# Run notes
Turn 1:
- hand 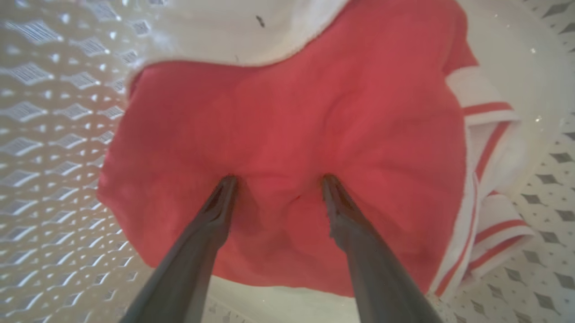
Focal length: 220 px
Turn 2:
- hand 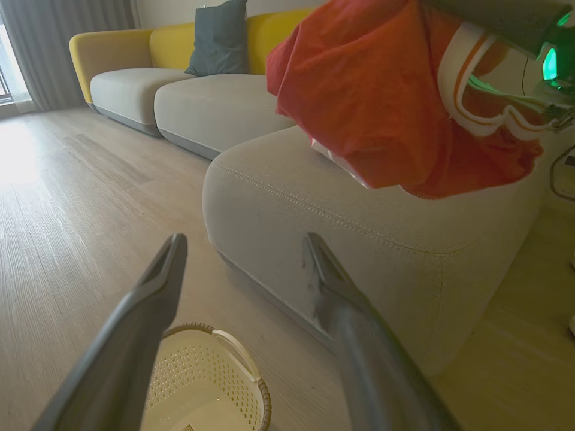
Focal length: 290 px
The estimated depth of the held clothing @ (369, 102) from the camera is 20 cm.
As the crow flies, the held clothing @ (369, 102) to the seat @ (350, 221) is 25 cm.
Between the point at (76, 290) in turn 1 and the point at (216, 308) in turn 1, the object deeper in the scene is the point at (216, 308) in turn 1.
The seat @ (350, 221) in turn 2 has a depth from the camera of 44 cm.
